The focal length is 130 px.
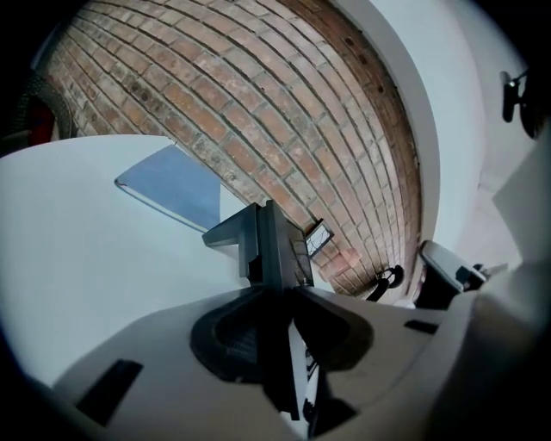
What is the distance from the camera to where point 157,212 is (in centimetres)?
12.1

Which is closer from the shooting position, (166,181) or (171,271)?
(171,271)

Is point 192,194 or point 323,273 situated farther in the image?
point 323,273

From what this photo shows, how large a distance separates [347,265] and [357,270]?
12.73 inches

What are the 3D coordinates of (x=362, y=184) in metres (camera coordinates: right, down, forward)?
(0.311, -0.135, 0.418)

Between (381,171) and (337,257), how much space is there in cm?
38.8

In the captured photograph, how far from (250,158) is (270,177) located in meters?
0.076

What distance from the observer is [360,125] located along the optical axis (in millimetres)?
316

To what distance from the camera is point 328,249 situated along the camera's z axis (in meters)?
0.541

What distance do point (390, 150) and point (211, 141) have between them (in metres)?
0.614

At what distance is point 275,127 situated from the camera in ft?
0.971

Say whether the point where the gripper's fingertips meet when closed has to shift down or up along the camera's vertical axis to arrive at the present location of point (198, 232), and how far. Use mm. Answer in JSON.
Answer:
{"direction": "up", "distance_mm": 37}

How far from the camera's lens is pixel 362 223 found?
507 millimetres

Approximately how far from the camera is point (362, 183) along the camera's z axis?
41.5 cm

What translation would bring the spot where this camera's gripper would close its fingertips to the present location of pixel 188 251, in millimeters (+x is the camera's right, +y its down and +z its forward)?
(-110, -18, 21)

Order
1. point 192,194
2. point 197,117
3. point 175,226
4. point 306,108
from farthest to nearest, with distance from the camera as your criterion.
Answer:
1. point 306,108
2. point 197,117
3. point 192,194
4. point 175,226

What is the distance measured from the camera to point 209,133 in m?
0.272

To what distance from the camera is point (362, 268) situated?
27.05 inches

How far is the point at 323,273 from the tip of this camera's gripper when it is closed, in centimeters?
48.4

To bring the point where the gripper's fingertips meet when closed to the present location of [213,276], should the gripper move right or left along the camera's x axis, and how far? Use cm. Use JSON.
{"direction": "left", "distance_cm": 8.3}

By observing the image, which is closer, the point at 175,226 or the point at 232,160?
the point at 175,226

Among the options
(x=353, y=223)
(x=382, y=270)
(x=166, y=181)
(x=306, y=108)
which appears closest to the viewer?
(x=166, y=181)

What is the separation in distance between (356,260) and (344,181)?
0.306m

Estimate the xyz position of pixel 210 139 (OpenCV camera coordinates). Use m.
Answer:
(-0.173, -0.211, 0.281)

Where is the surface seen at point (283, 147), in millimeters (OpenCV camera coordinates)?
(17, -201, 325)

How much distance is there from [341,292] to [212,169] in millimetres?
1001

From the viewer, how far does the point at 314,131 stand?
0.314m
